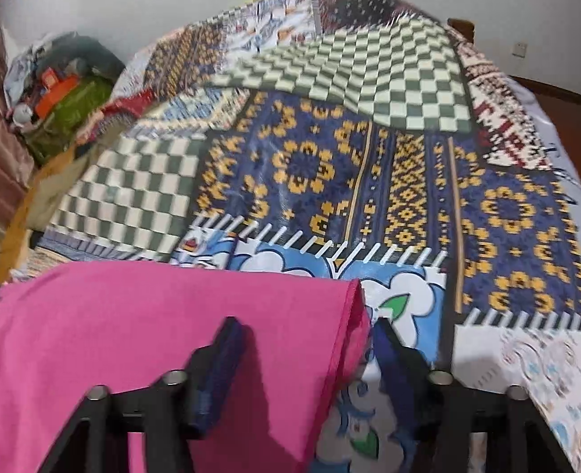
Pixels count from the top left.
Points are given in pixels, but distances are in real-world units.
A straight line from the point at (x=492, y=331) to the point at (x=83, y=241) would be 12.1 in long.
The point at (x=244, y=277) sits 5.4 in from the camera.
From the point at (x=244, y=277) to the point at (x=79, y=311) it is 4.6 in.
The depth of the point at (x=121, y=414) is 2.3 in.
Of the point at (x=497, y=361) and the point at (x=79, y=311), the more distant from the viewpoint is the point at (x=79, y=311).
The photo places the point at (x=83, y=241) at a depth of 7.7 in.
